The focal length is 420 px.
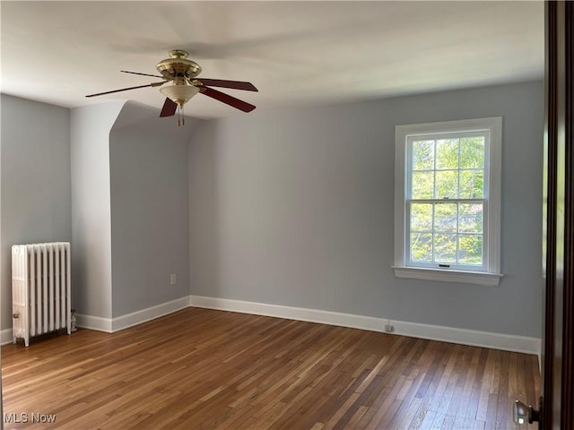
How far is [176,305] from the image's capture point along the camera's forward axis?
5.34 m

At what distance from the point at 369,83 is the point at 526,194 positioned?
173 cm

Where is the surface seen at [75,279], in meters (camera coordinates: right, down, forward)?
(-2.39, 0.72, 4.69)

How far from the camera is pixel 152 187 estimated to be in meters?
5.00

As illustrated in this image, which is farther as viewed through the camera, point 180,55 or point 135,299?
point 135,299

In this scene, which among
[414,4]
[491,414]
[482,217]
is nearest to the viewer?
[414,4]

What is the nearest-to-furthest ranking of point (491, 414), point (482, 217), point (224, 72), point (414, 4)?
1. point (414, 4)
2. point (491, 414)
3. point (224, 72)
4. point (482, 217)

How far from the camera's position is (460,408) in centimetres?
280

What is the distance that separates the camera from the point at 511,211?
3.80 metres

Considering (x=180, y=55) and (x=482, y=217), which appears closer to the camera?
(x=180, y=55)

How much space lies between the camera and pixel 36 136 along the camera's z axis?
169 inches

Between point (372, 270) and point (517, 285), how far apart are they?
1356mm

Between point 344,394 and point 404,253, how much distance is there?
5.76 ft

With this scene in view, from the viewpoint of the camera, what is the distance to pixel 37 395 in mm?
2973

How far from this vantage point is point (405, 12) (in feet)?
7.55

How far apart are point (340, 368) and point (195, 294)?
2.70 metres

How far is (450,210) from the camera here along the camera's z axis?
13.5ft

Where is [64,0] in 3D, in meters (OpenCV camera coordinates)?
(-1.14, -1.10, 2.13)

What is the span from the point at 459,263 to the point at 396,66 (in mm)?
2016

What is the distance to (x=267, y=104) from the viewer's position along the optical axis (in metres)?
4.59

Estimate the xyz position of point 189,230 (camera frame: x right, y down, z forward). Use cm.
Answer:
(-131, 21, 557)

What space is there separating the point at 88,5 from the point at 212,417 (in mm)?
2512

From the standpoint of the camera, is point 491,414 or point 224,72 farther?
point 224,72
